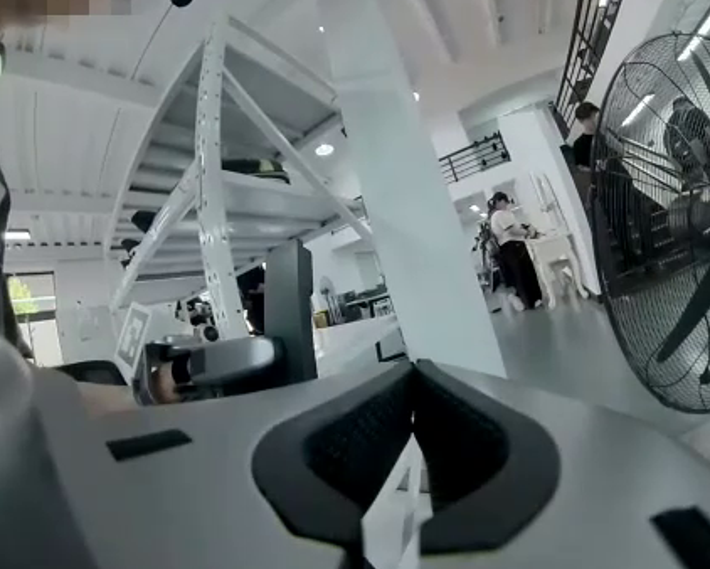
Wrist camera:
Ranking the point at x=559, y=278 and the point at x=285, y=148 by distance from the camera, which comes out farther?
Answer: the point at x=559, y=278
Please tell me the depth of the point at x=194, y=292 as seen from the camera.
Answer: approx. 1.85 meters
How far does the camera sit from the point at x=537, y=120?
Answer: approx. 1.77 meters
